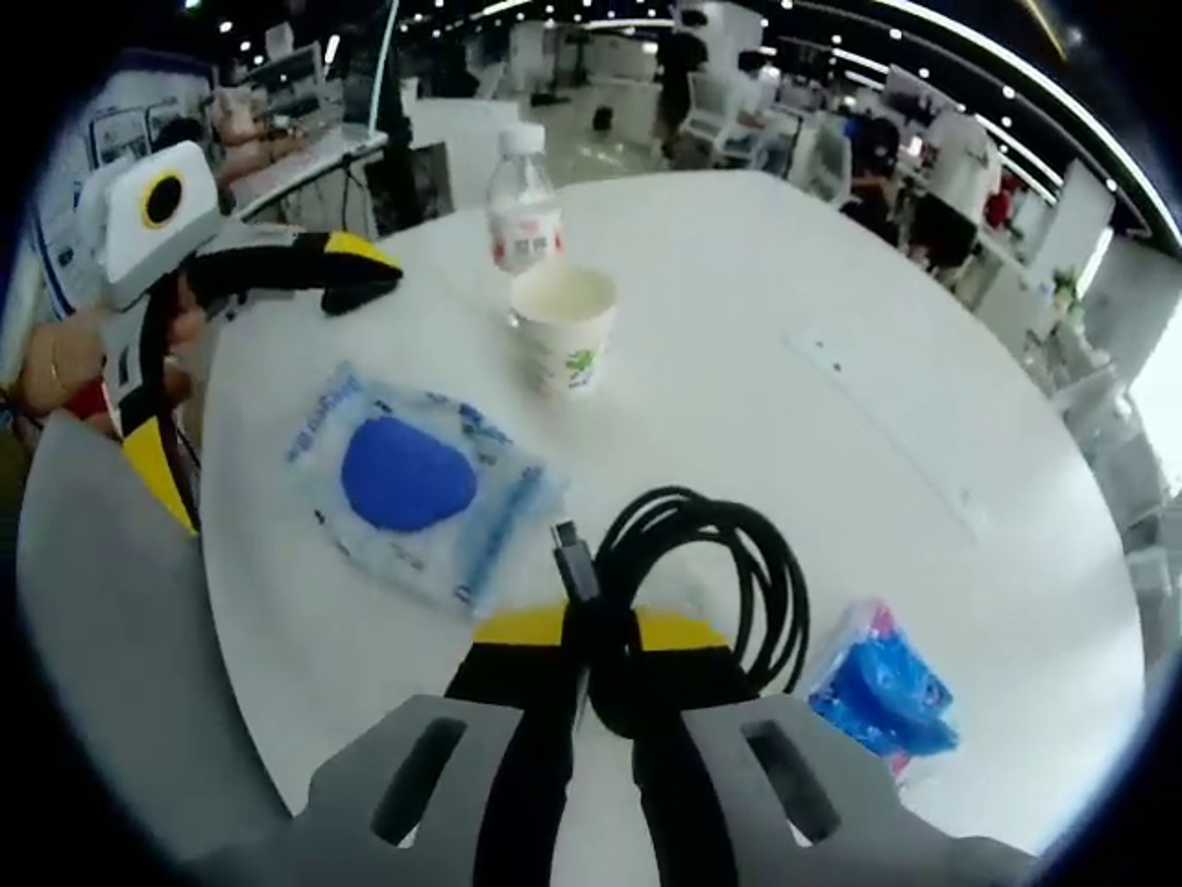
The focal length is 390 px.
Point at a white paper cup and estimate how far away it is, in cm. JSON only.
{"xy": [564, 303], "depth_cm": 25.2}
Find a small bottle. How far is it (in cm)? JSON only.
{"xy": [523, 202], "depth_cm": 24.0}
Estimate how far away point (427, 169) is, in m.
1.355
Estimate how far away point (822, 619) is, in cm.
20.1
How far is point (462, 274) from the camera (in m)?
0.387
